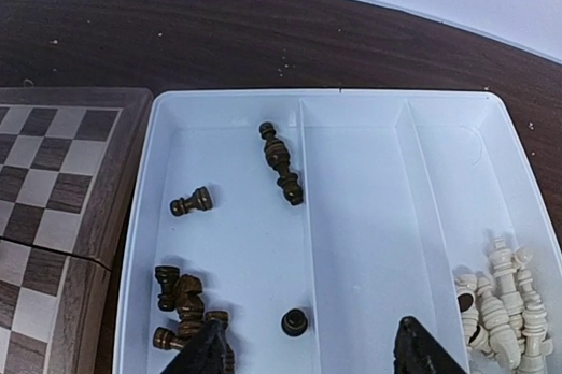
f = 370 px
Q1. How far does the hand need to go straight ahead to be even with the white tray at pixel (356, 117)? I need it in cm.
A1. 20.3 centimeters

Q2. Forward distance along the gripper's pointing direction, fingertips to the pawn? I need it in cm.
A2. 13.5 centimeters

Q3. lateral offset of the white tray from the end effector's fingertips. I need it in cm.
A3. right by 3.7 centimeters

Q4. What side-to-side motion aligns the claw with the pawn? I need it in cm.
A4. left by 7.8 centimeters

